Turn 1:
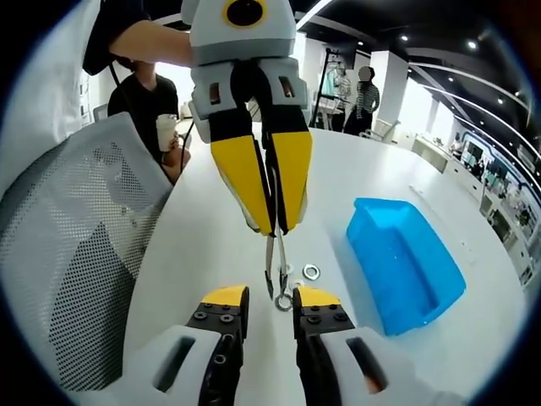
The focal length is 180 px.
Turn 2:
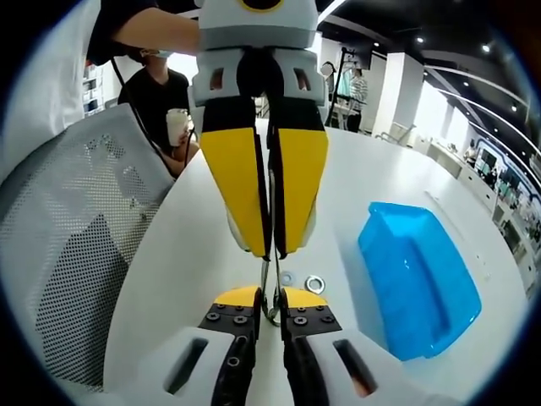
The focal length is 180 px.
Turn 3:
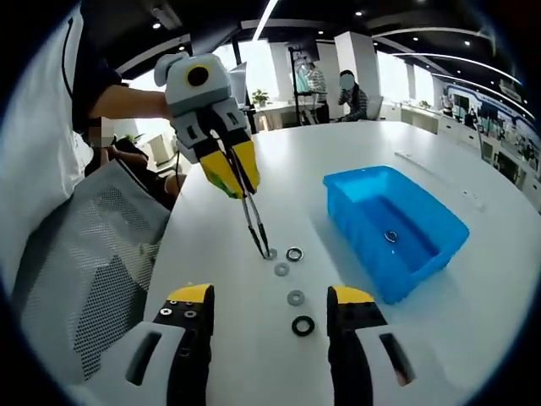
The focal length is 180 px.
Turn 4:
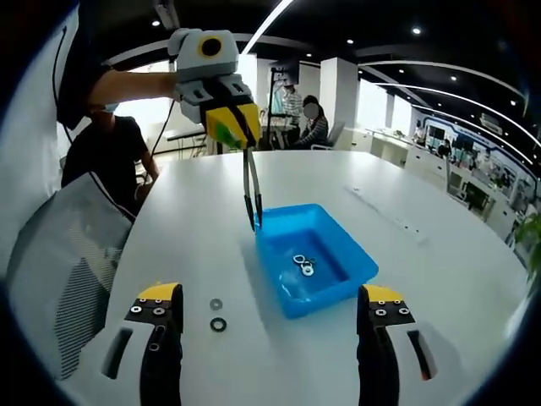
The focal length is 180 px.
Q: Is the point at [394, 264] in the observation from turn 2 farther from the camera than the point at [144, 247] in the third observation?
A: no
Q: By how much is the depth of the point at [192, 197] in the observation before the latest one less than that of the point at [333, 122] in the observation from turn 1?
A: 1814 millimeters
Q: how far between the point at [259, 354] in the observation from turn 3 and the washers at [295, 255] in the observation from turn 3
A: 115 millimeters
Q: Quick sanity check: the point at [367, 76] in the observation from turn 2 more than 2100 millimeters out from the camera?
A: yes
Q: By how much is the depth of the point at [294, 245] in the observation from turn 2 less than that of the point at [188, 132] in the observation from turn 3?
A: 94 millimeters
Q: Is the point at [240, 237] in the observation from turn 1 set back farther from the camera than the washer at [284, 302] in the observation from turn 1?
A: yes
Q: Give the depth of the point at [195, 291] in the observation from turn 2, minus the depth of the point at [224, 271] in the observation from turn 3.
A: -54 millimeters
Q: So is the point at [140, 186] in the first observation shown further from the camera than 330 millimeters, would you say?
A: no
